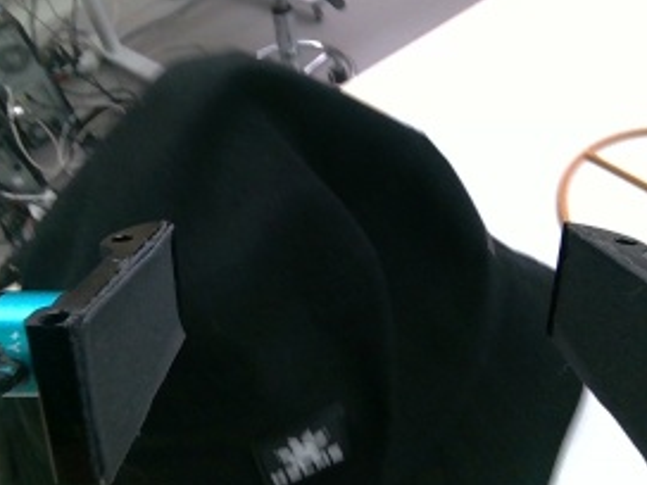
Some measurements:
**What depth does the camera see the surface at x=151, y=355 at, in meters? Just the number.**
0.089

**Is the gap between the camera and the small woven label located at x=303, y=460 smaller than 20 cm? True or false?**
True

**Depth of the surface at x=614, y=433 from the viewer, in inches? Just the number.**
9.5

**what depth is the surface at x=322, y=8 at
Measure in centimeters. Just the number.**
176.6

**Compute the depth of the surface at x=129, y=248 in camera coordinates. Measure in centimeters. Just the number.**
8.8

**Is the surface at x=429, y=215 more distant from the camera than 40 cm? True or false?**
False

